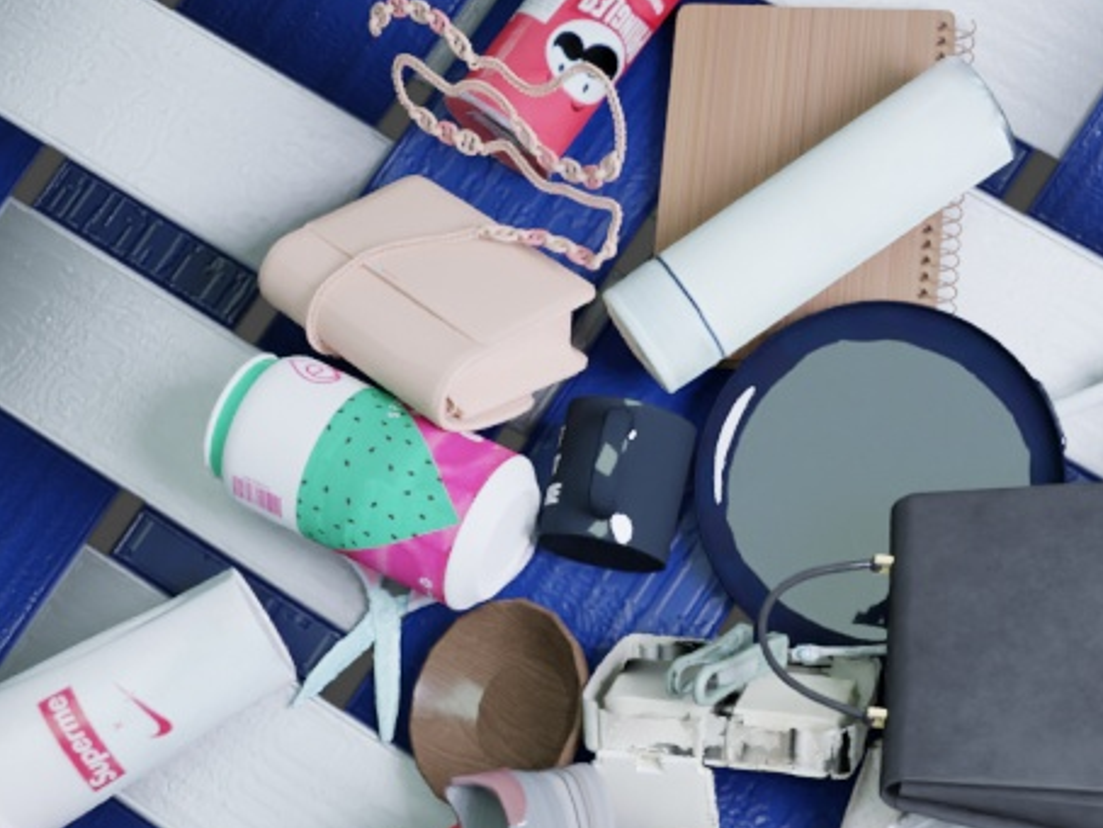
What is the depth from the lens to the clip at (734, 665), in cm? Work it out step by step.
Edges: (672, 694), (785, 637)
Physical size across the view: about 6.4 cm
Size in the image = sqrt((785 - 672)^2 + (694 - 637)^2) = 127 px
Focal length: about 2230 px
Distance from the camera = focal length * physical size / size in the image = 2230 * 6.4 / 127 = 112.4 cm
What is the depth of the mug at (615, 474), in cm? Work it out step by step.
Edges: (631, 400), (602, 568)
Physical size across the view: about 9.0 cm
Size in the image = sqrt((631 - 602)^2 + (568 - 400)^2) = 170 px
Distance from the camera = focal length * physical size / size in the image = 2230 * 9.0 / 170 = 118.1 cm
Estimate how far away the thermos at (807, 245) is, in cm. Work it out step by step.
Edges: (630, 348), (996, 99)
Physical size across the view: about 23.7 cm
Size in the image = sqrt((996 - 630)^2 + (348 - 99)^2) = 443 px
Distance from the camera = focal length * physical size / size in the image = 2230 * 23.7 / 443 = 119.3 cm
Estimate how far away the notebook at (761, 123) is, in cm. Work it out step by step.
Edges: (653, 210), (960, 208)
Physical size across the view: about 17.2 cm
Size in the image = sqrt((960 - 653)^2 + (210 - 208)^2) = 307 px
Distance from the camera = focal length * physical size / size in the image = 2230 * 17.2 / 307 = 124.9 cm
